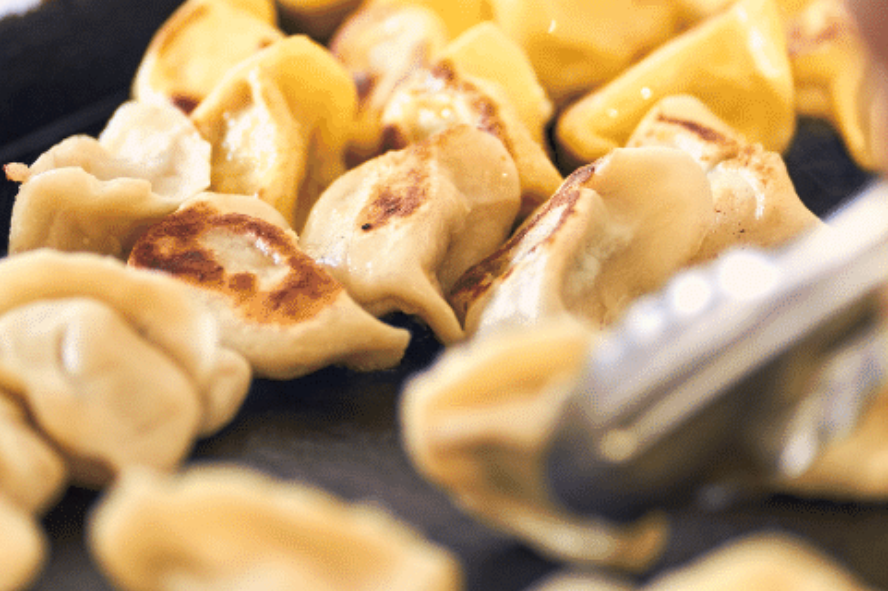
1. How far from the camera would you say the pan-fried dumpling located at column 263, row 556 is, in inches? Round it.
20 inches
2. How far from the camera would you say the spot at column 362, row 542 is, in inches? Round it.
20 inches
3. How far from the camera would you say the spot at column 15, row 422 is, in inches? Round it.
22 inches
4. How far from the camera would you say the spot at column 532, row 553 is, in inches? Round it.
22 inches
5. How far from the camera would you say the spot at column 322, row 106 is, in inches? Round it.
28 inches
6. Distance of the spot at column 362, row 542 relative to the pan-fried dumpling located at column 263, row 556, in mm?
21 millimetres
